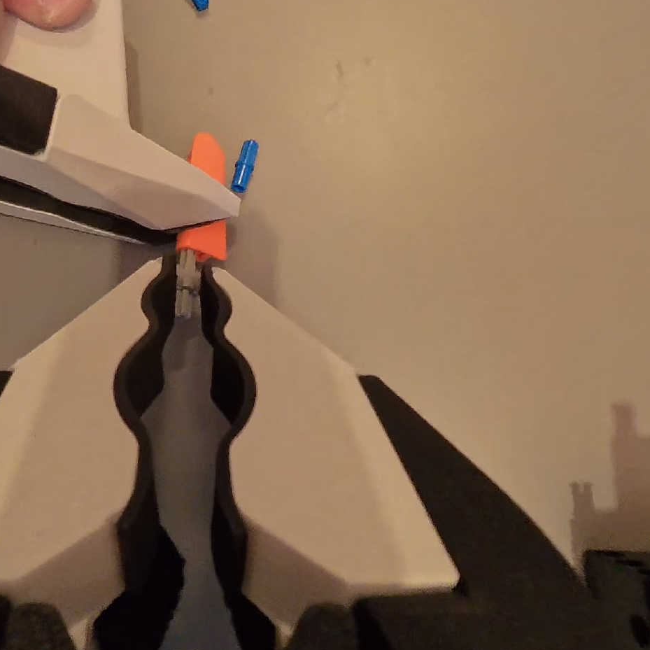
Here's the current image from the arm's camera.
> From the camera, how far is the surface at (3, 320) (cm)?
Approx. 15.8 cm
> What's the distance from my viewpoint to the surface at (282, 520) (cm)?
Approx. 7.1 cm
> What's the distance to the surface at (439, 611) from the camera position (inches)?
Approx. 2.6 in
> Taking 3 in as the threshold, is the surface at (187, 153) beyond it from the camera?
Yep
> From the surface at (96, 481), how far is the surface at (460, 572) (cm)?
Approx. 4.5 cm
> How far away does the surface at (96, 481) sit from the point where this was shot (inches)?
Approx. 2.7 in
